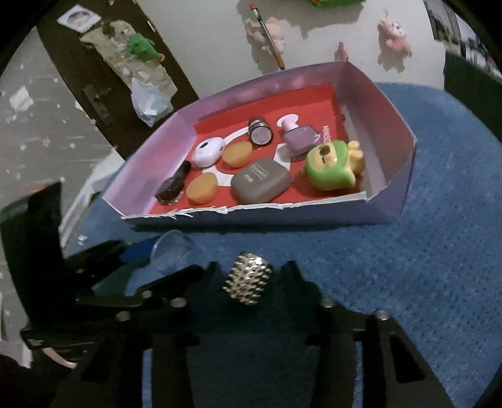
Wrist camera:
(1) Swinging the camera right or left would put the green toy closer to the centre of view. Which is it?
Solution: right
(2) Would turning the camera right reduce the error in centring the green toy?
Solution: yes
(3) Is a small rightward camera yaw a good way to centre the tray near 392,157?
Solution: yes
